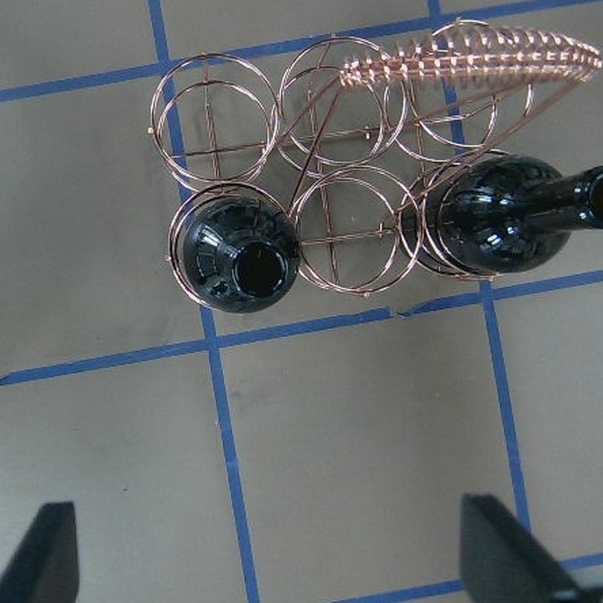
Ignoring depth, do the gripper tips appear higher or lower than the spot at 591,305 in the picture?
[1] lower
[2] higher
1
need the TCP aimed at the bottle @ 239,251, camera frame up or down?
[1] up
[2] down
1
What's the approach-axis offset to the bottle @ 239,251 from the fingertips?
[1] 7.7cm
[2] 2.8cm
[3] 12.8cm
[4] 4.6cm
3
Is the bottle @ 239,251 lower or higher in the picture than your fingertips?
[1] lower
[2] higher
2
